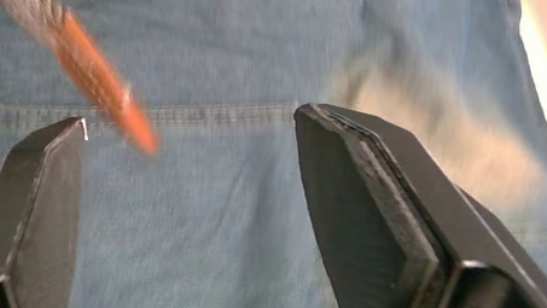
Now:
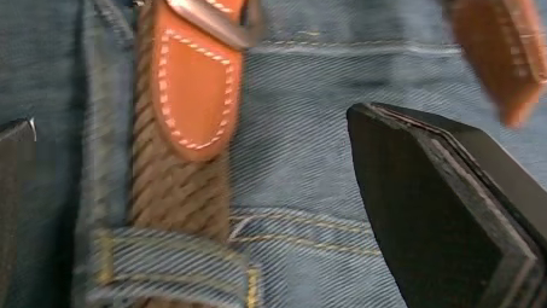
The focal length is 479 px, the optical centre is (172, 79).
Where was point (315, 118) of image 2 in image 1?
out of view
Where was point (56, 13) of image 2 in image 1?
out of view
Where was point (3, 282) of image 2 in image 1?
on the gripper
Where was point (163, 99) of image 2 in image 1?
out of view
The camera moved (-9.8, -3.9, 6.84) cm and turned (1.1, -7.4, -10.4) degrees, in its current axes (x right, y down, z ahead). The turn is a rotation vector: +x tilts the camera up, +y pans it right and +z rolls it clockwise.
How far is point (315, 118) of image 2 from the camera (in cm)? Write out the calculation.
Same point in image 1: out of view, so can't triangulate
Depth by eye ~ 15.5 cm
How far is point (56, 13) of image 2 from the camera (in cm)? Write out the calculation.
Same point in image 1: out of view, so can't triangulate
Depth by eye ~ 13.3 cm
